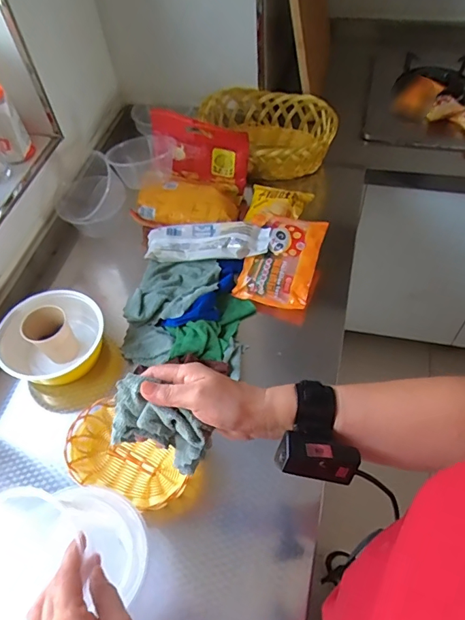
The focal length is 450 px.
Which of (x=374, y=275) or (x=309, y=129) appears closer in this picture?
(x=309, y=129)

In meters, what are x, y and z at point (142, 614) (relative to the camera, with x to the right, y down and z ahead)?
(-0.125, 0.425, 0.591)

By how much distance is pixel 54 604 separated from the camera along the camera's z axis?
1.056ft

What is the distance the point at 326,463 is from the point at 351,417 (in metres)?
0.050

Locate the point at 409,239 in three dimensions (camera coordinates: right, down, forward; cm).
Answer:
(45.8, -17.7, 118.8)

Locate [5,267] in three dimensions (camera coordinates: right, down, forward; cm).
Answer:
(-42.4, -7.6, 85.4)

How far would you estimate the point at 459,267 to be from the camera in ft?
4.008

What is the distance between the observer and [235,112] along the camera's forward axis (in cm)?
112.3

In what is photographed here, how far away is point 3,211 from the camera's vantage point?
3.018 feet

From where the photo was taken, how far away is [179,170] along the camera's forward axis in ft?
3.227

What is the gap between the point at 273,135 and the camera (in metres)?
1.112

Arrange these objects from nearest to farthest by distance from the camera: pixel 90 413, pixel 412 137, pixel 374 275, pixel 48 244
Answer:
pixel 90 413
pixel 48 244
pixel 412 137
pixel 374 275

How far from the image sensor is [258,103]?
109.9cm

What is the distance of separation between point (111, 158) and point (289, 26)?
0.463 meters

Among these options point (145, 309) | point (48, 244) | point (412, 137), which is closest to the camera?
point (145, 309)

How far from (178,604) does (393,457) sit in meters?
0.449

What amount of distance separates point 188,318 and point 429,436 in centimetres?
46.5

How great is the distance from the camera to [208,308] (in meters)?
0.784

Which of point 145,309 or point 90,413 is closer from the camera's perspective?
point 90,413

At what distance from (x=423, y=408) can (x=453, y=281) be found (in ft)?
3.302

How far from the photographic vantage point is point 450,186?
0.991m

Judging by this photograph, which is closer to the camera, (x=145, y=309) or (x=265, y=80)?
(x=145, y=309)

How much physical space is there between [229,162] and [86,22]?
0.444 meters
